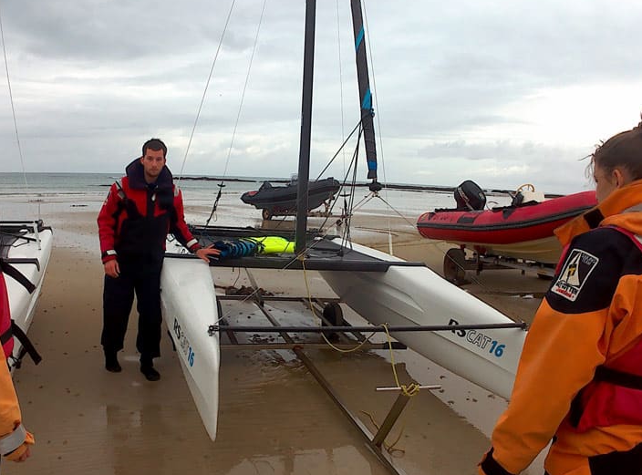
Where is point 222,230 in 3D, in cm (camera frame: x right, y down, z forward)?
(-100, -7, 525)

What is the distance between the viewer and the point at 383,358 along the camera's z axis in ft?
15.0

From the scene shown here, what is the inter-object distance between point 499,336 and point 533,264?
470 centimetres

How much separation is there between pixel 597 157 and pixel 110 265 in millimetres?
2971

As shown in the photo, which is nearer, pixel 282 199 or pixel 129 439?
pixel 129 439

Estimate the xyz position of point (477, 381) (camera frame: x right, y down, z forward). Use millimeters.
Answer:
(1015, 945, 3602)

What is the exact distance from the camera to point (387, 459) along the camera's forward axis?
9.35ft

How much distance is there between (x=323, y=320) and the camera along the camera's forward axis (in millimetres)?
5078

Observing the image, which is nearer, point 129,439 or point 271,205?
point 129,439

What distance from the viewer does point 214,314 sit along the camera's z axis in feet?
10.0

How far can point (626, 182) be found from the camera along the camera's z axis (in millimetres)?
1525

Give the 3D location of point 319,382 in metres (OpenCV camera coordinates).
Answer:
(-0.02, 1.05, 3.86)

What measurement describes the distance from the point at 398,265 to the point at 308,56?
187cm

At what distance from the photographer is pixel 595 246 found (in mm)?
1381

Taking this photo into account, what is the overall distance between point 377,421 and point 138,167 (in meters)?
2.33

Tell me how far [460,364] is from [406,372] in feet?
2.26

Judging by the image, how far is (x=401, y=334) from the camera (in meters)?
4.38

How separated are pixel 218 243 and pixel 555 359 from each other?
293cm

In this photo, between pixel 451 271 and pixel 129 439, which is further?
pixel 451 271

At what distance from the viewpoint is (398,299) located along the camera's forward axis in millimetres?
4314

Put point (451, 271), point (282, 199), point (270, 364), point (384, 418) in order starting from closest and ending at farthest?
point (384, 418) < point (270, 364) < point (451, 271) < point (282, 199)

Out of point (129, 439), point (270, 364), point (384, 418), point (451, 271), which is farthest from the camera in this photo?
point (451, 271)

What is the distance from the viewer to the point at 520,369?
1450 mm
